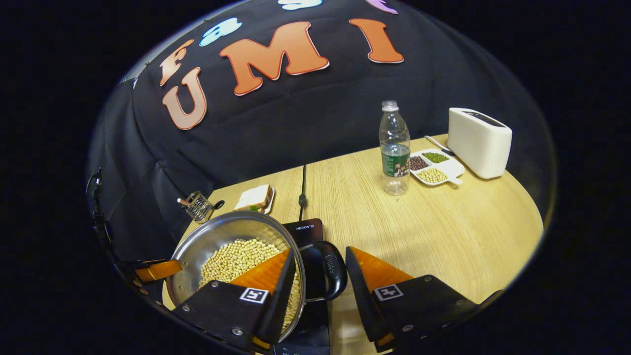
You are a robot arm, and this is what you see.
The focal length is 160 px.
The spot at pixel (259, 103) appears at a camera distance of 476 millimeters.
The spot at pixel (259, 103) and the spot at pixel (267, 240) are 511 millimeters apart.
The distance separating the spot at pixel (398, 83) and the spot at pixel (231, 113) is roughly 645 millimeters.
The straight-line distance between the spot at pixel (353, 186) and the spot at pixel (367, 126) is 307 millimeters.
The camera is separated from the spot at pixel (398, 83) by 425 millimeters.
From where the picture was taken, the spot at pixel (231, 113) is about 481 millimeters away.
